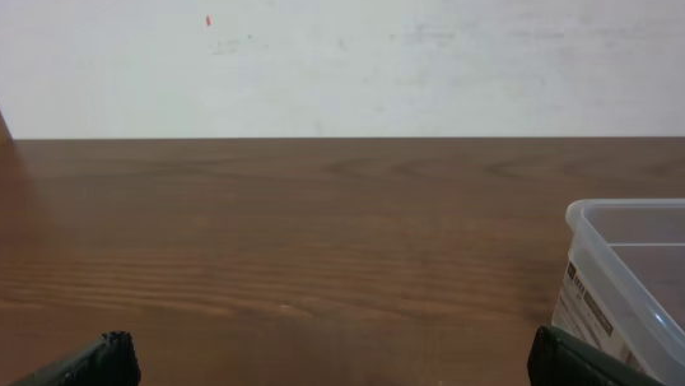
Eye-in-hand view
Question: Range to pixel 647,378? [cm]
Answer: 7.0 centimeters

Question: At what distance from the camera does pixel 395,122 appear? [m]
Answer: 0.612 meters

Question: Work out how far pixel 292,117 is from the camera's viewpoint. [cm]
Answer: 61.3 centimeters

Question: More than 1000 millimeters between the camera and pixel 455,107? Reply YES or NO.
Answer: NO

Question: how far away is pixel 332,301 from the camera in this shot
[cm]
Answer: 33.5 centimeters

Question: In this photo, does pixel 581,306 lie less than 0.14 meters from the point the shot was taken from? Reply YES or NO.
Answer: NO

